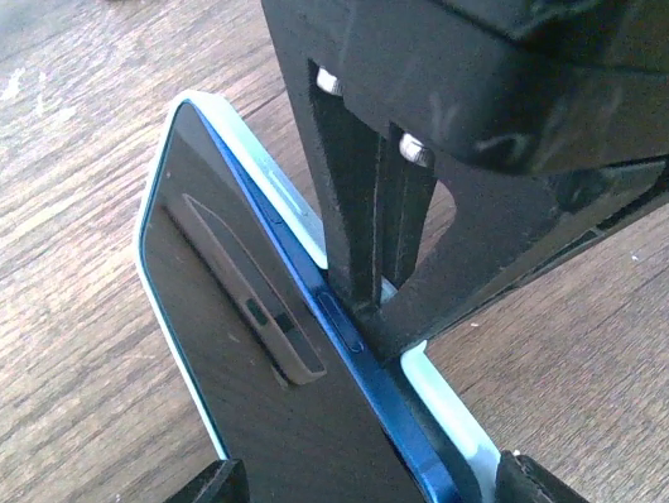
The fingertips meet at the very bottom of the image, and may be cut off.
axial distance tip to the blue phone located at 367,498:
7 mm
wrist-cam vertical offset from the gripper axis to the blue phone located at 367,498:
10 mm down
